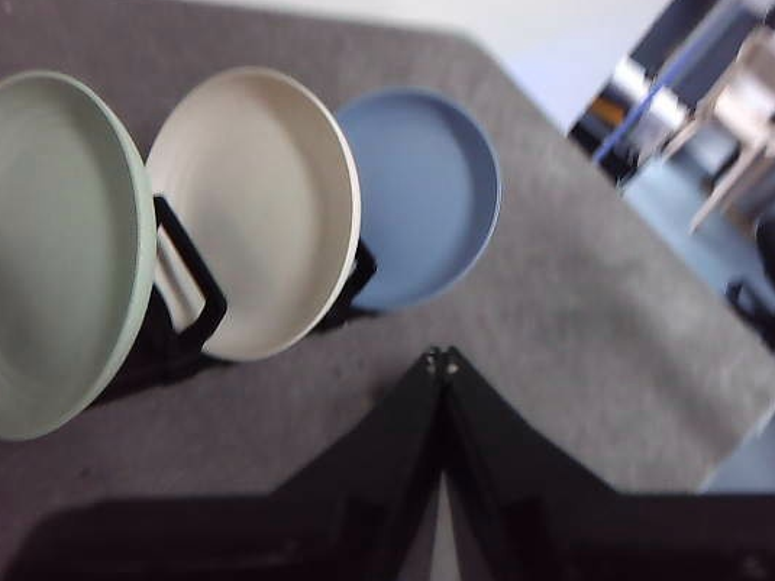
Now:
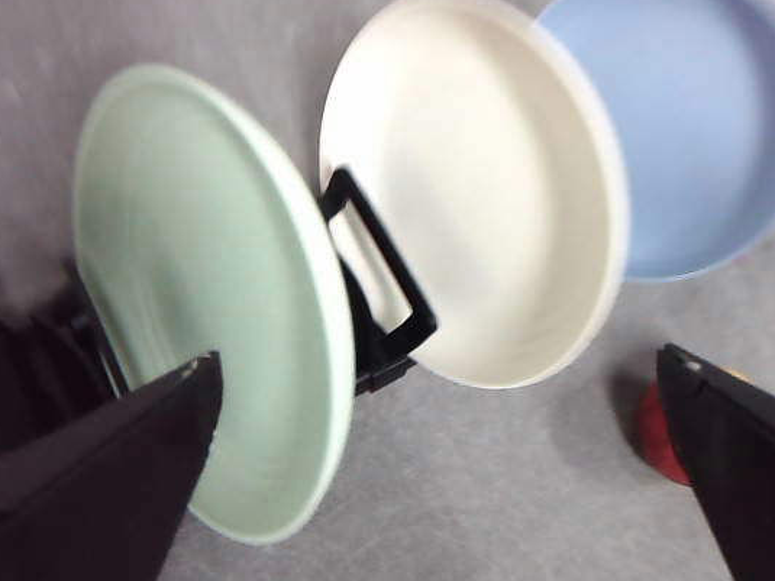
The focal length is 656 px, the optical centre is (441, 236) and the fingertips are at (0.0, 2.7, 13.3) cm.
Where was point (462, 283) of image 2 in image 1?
[250, 286]
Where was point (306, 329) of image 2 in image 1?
[122, 255]
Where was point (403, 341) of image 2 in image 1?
[196, 334]
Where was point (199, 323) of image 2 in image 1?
[20, 287]
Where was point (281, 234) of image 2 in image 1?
[109, 189]
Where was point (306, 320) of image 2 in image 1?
[123, 248]
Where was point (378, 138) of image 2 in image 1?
[190, 182]
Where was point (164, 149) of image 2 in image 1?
[15, 143]
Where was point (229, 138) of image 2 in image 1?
[75, 123]
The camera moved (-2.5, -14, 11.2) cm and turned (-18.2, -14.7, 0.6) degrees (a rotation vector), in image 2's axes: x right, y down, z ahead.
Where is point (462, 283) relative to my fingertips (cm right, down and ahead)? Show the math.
Match in image 1: (250, 286)
Lens distortion: small
With the camera's turn undone = (250, 286) rotated by (18.2, 14.7, -0.6) degrees = (422, 77)
Parallax in y = 77 - 283 = -206 px
Pixels from centre = 77 - 236 = -159 px
Depth = (focal length * move down - pixels from centre * move ahead) / parallax = (656 * (-14) - (-159) * 11.2) / (-206) = (-9184 - (-1780.8)) / (-206) = -7403.2 / (-206) = 35.9 cm
Right of the camera = (x - centre x) * depth / focal length = (462 - 441) * 35.9 / 656 = 1.1 cm
Down from the camera = (y - centre y) * depth / focal length = (283 - 236) * 35.9 / 656 = 2.6 cm
From the fingertips = (right, down, depth) - fingertips = (1.1, 2.6, 35.9) - (0.0, 2.7, 13.3) = (1.1, -0.1, 22.6) cm
Would closing now pinch that exact spot? no
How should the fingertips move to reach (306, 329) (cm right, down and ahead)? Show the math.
Match in image 1: (122, 255)
Lens distortion: small
With the camera's turn undone = (122, 255) rotated by (18.2, 14.7, -0.6) degrees = (303, 50)
Parallax in y = 50 - 329 = -279 px
Pixels from centre = 50 - 236 = -186 px
Depth = (focal length * move down - pixels from centre * move ahead) / parallax = (656 * (-14) - (-186) * 11.2) / (-279) = (-9184 - (-2083.2)) / (-279) = -7100.8 / (-279) = 25.5 cm
Right of the camera = (x - centre x) * depth / focal length = (306 - 441) * 25.5 / 656 = -5.2 cm
Down from the camera = (y - centre y) * depth / focal length = (329 - 236) * 25.5 / 656 = 3.6 cm
From the fingertips = (right, down, depth) - fingertips = (-5.2, 3.6, 25.5) - (0.0, 2.7, 13.3) = (-5.2, 0.9, 12.2) cm
Would closing now pinch that exact spot? no
